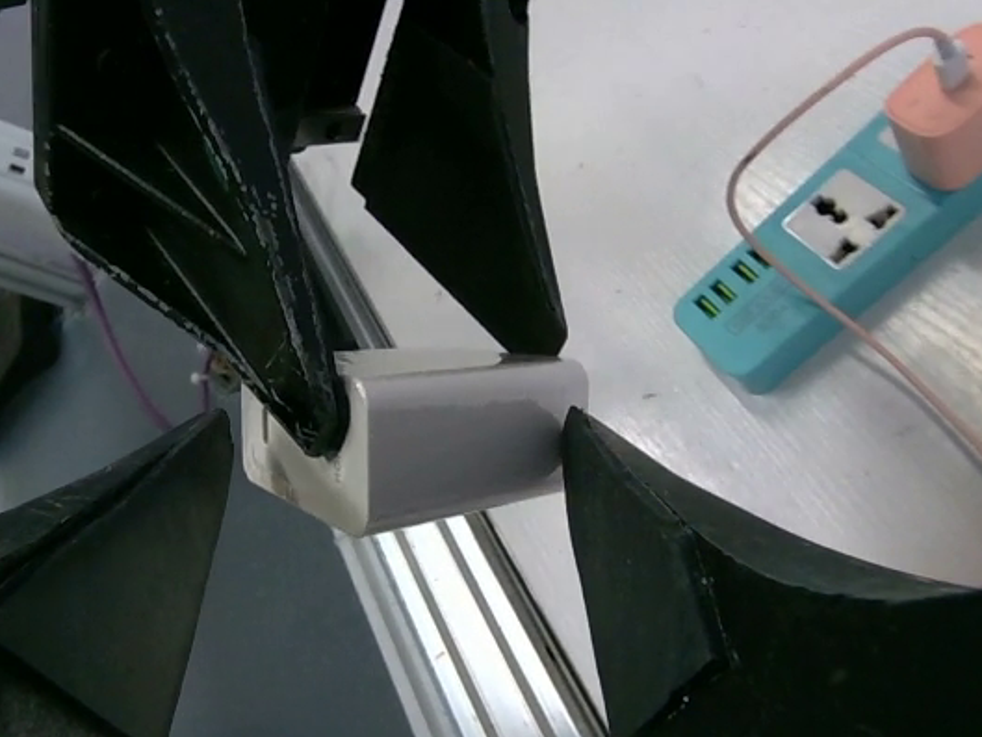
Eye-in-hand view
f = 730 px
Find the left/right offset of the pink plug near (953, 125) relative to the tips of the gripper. 18.5 cm to the right.
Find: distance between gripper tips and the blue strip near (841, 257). Around 23.5 cm, I'd say.
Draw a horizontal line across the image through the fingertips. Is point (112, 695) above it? No.
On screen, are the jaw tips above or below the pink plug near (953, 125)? The jaw tips appear below the pink plug near (953, 125) in the image.
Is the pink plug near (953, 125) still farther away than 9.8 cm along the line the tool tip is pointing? Yes
